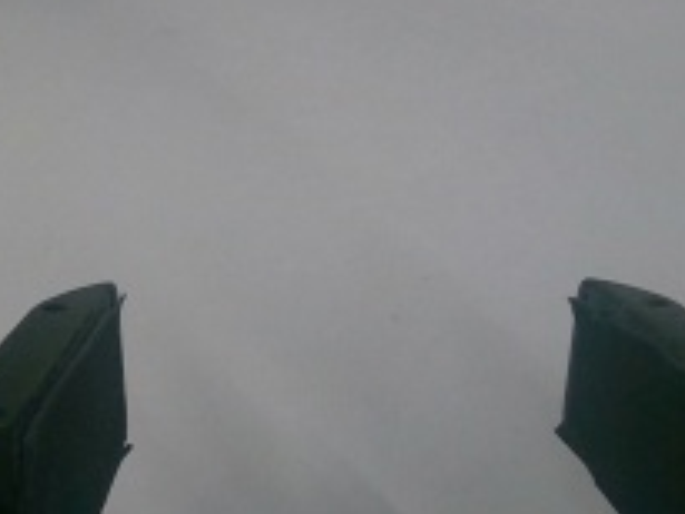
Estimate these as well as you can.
The point at (309, 228) or the point at (526, 38): which one is farther away from the camera? I'd go with the point at (526, 38).
The point at (446, 508) or the point at (45, 31): which one is farther away from the camera? I'd go with the point at (45, 31).
Tell me the distance from the viewpoint to the point at (135, 258). Roughly 7 in.
